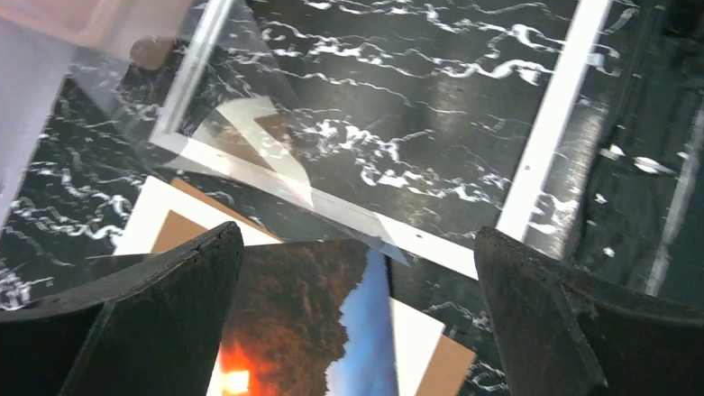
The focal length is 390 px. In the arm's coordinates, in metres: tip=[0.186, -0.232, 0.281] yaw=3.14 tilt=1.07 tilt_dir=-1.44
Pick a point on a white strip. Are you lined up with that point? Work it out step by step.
White strip: pixel (591, 12)
Going straight down, the gripper lands at: (418, 244)
Offset right in the picture ≈ 0.178 m
Offset up in the picture ≈ 0.227 m
Picture right, in the arm's axes = (cos(yaw), sin(yaw)) = (cos(3.14), sin(3.14)) = (-1.000, 0.002)
Picture up, in the arm's axes = (-sin(yaw), cos(yaw)) = (-0.002, -1.000)
Move = offset right · picture right + offset up · picture up = 0.178 · (-1.000, 0.002) + 0.227 · (-0.002, -1.000) = (-0.178, -0.227) m
New position = tip + move = (0.186, -0.232) + (-0.178, -0.227) = (0.008, -0.459) m
Distance to move = √((-0.178)² + (-0.227)²) = 0.288 m
Lined up (within 0.02 m)? 0.288 ≥ 0.02, so no
